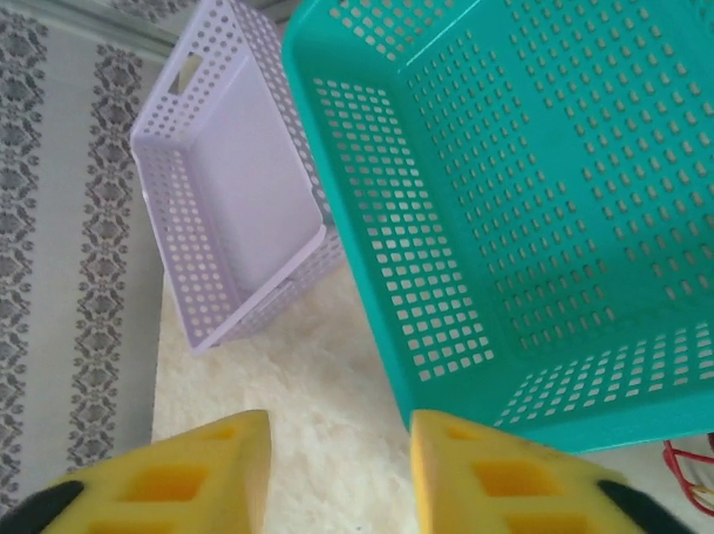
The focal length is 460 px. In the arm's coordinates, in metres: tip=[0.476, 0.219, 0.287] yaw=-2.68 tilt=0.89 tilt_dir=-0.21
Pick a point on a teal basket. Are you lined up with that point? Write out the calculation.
Teal basket: at (433, 265)
Where the gripper would land if it went straight down: (633, 330)
Gap right in the image: about -0.125 m
Gap up in the image: about 0.043 m
Image right, in the arm's axes = (cos(yaw), sin(yaw)) = (cos(-2.68), sin(-2.68)) = (-0.895, -0.445)
Image up, in the arm's axes = (-sin(yaw), cos(yaw)) = (0.445, -0.895)
Move = gap right * image right + gap up * image up = -0.125 * (-0.895, -0.445) + 0.043 * (0.445, -0.895) = (0.131, 0.017) m
Goal = tip + move = (0.476, 0.219) + (0.131, 0.017) = (0.607, 0.236) m
Length of the move = sqrt(0.131^2 + 0.017^2) = 0.132 m
Lined up (within 0.02 m)? 0.132 >= 0.02, so no
